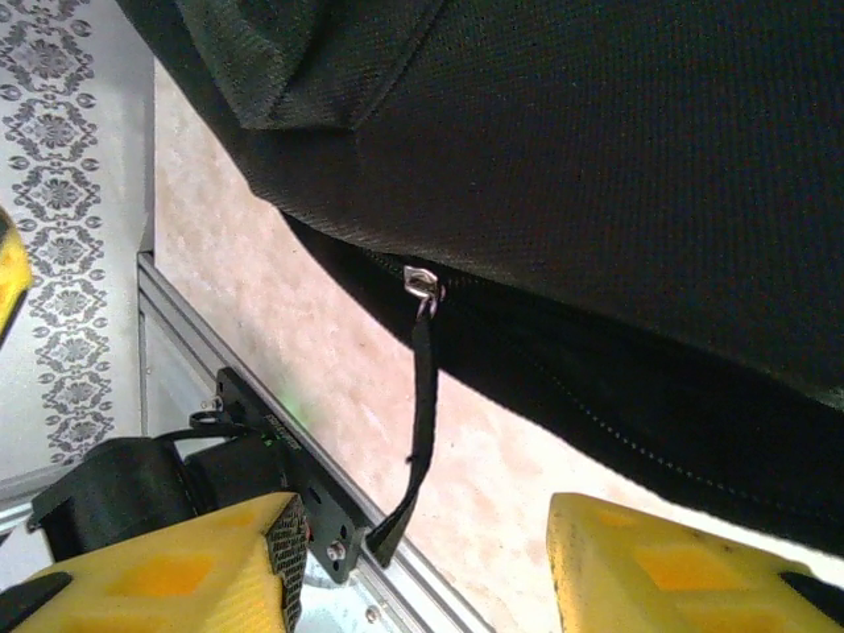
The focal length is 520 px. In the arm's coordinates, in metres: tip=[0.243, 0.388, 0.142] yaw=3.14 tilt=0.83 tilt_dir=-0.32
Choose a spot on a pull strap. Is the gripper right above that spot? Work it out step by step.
Pull strap: at (420, 397)
Where the gripper would land: (688, 366)
Offset right in the picture ≈ -0.013 m
Offset up in the picture ≈ 0.017 m, ignoring height (the point only appears below the landing spot because of the viewpoint)
Picture right, in the arm's axes = (cos(yaw), sin(yaw)) = (cos(3.14), sin(3.14)) = (-1.000, 0.002)
Picture up, in the arm's axes = (-sin(yaw), cos(yaw)) = (-0.002, -1.000)
Move = offset right × picture right + offset up × picture up = -0.013 × (-1.000, 0.002) + 0.017 × (-0.002, -1.000) = (0.013, -0.017) m
Goal = tip + move = (0.243, 0.388) + (0.013, -0.017) = (0.256, 0.371) m
Distance to move = √(0.013² + (-0.017)²) = 0.021 m
Lined up (within 0.02 m)? 0.021 ≥ 0.02, so no
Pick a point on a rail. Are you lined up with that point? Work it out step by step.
Rail: at (425, 584)
Where the gripper would land: (688, 366)
Offset right in the picture ≈ -0.132 m
Offset up in the picture ≈ -0.165 m
Picture right, in the arm's axes = (cos(yaw), sin(yaw)) = (cos(3.14), sin(3.14)) = (-1.000, 0.002)
Picture up, in the arm's axes = (-sin(yaw), cos(yaw)) = (-0.002, -1.000)
Move = offset right × picture right + offset up × picture up = -0.132 × (-1.000, 0.002) + (-0.165) × (-0.002, -1.000) = (0.132, 0.165) m
Goal = tip + move = (0.243, 0.388) + (0.132, 0.165) = (0.375, 0.553) m
Distance to move = √(0.132² + 0.165²) = 0.211 m
Lined up (within 0.02 m)? 0.211 ≥ 0.02, so no
